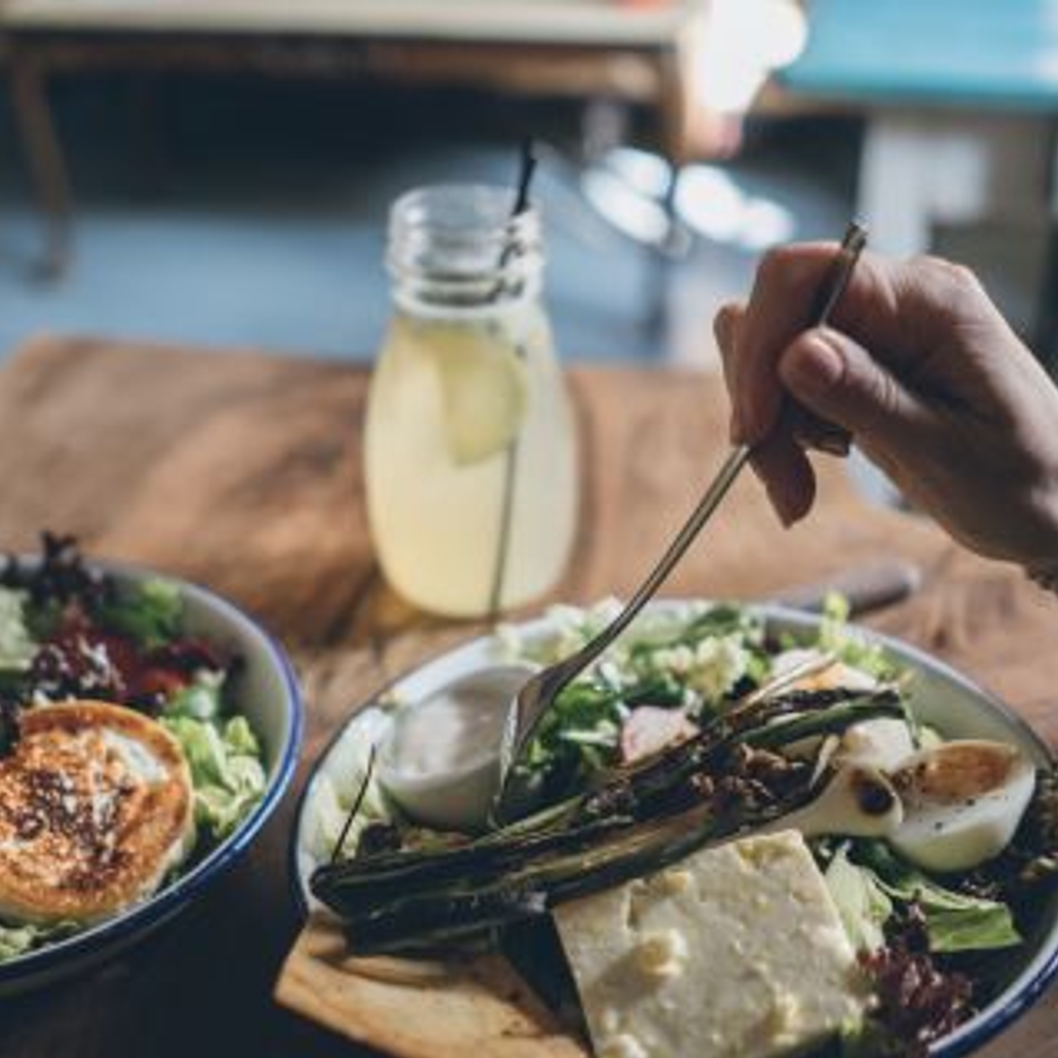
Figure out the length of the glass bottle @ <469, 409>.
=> 14.9 cm
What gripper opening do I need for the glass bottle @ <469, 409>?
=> 6.9 cm
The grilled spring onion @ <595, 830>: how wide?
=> 2.5 cm
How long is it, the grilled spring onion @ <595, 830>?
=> 16.2 cm
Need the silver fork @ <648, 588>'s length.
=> 20.5 cm
